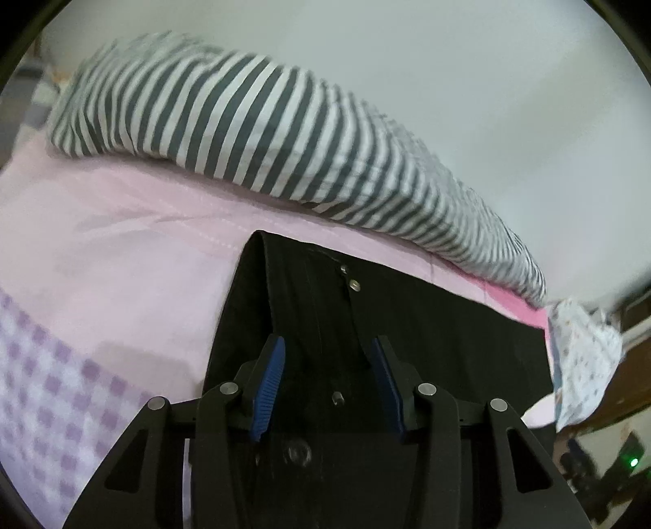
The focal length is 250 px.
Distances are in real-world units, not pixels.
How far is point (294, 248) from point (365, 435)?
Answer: 15.4 cm.
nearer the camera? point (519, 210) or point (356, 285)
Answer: Point (356, 285).
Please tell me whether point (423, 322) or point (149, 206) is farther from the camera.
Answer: Point (423, 322).
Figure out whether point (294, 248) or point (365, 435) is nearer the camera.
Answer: Point (365, 435).
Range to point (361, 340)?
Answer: 19.4 cm.
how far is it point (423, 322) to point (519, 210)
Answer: 40.3 cm.
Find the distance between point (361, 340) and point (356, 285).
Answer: 5.1 cm.
